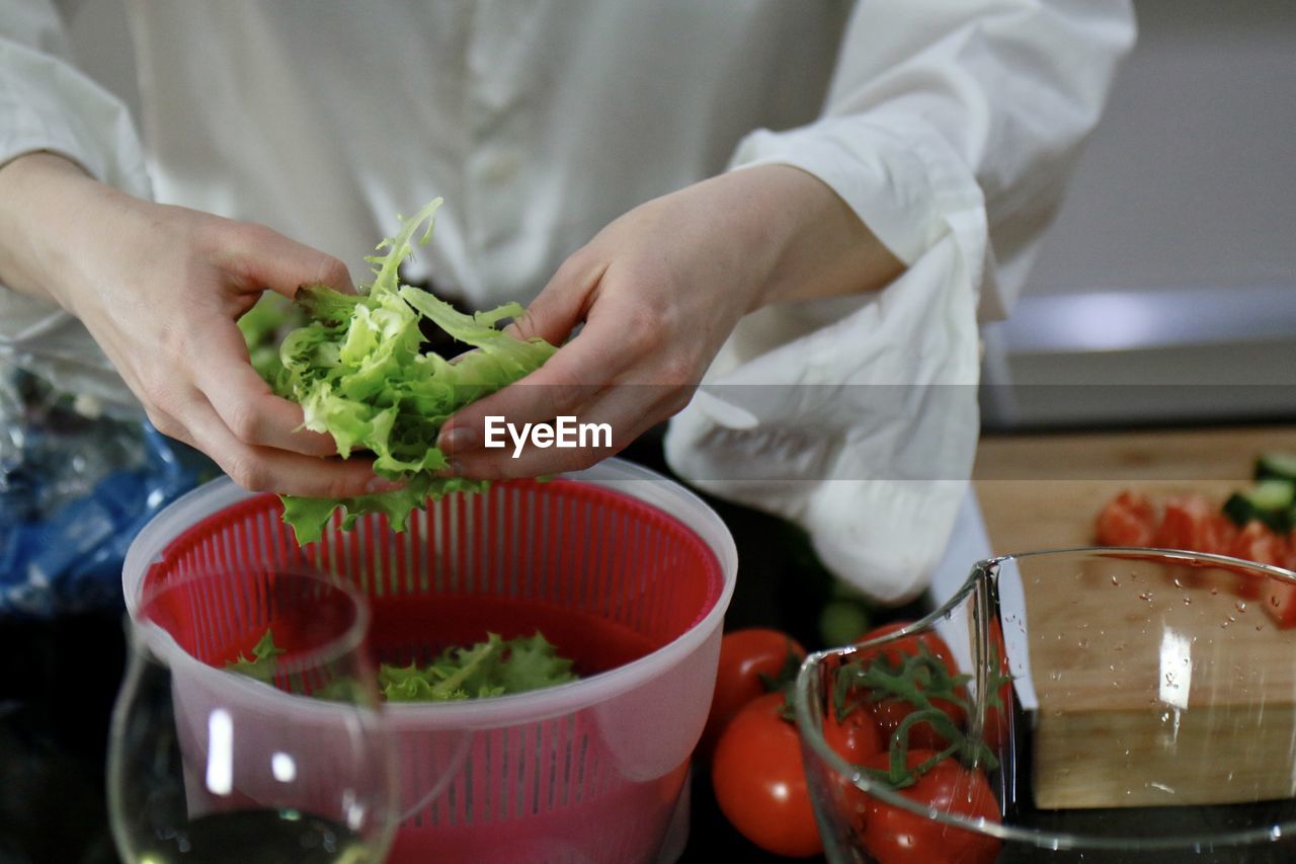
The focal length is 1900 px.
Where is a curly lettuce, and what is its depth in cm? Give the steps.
Position in the image: (392, 380)
Endpoints: (311, 541), (440, 202)
Apparent size = sqrt((440 - 311)^2 + (541 - 202)^2) = 363 px
Real size ≈ 13.6 cm
Distance = focal length * real size / apparent size = 1900 * 13.6 / 363 = 71.2 cm
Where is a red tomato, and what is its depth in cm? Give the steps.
Position in the image: (764, 780)
Endpoints: (745, 706), (787, 855)
Apparent size = sqrt((787 - 745)^2 + (855 - 706)^2) = 155 px
Real size ≈ 6.3 cm
Distance = focal length * real size / apparent size = 1900 * 6.3 / 155 = 77.2 cm
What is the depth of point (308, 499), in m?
0.733
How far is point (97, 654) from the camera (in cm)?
87.1
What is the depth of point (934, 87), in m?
0.958
